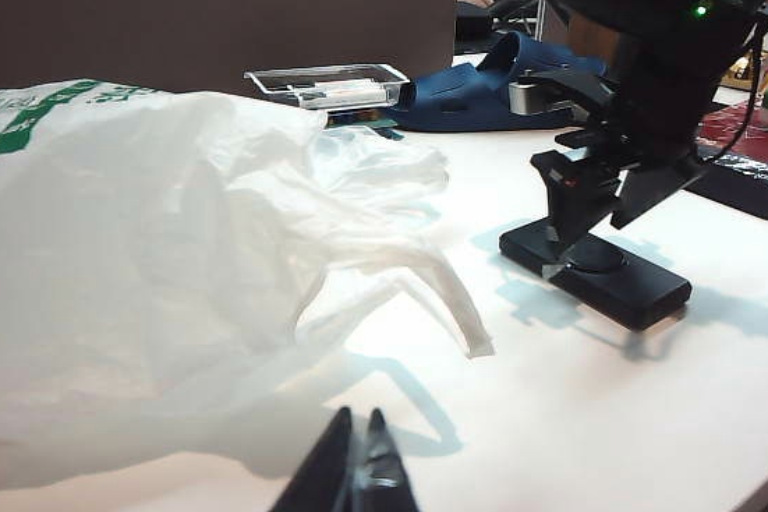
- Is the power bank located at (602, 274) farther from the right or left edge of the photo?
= left
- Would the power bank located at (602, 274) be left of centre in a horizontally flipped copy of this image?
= yes
